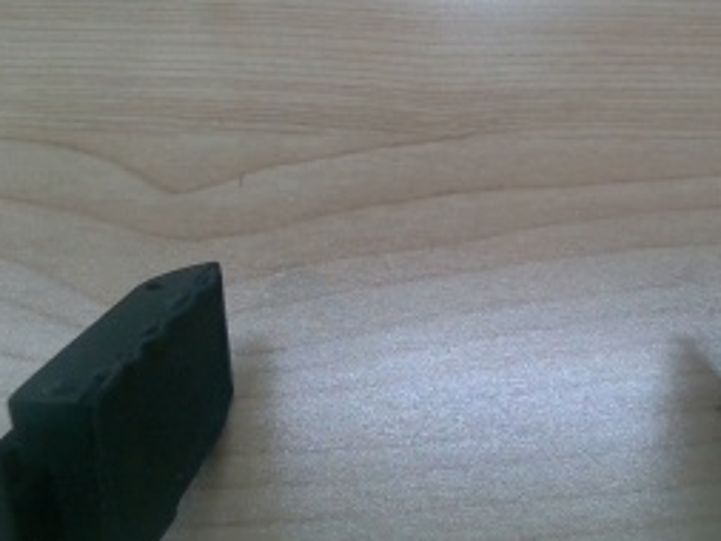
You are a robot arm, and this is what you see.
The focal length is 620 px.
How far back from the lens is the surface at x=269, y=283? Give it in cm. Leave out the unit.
11.9
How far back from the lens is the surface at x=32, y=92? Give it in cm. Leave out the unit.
14.8
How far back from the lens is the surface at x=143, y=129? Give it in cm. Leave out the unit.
14.1
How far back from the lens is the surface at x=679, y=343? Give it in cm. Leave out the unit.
10.5
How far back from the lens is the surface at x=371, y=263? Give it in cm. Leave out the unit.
11.9
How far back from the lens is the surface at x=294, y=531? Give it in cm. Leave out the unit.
9.8
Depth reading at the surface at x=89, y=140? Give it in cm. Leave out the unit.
14.0
